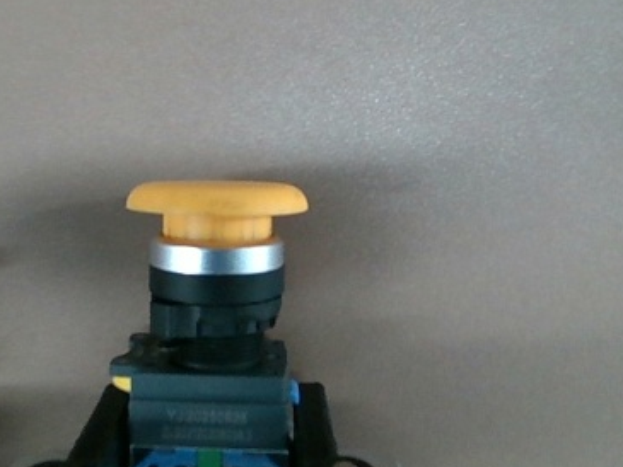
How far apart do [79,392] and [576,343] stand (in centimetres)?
13.0

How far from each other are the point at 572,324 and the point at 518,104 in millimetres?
58

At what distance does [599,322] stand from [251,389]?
0.096m

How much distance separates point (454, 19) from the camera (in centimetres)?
16.8

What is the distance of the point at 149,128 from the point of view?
0.552 feet

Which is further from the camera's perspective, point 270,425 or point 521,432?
point 521,432

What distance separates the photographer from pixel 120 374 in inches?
5.49

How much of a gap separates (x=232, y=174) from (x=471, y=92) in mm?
65

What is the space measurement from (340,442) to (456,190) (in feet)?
0.238

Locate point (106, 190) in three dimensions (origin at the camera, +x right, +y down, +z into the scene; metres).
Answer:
(-0.054, -0.011, 0.169)

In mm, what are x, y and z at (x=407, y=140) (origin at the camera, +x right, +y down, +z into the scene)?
(24, -24, 171)

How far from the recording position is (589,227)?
0.176 m

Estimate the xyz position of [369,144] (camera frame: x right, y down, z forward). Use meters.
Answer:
(0.015, -0.023, 0.171)

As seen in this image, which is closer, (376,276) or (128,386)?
(128,386)

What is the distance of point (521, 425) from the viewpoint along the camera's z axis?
0.180 metres

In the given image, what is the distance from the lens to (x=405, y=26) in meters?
0.168

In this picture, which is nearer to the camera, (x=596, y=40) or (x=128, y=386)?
(x=128, y=386)

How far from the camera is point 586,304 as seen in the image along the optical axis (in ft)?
0.583

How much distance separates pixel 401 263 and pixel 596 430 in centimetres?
6.6

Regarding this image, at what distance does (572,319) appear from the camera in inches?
7.00

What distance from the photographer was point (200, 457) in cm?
13.8
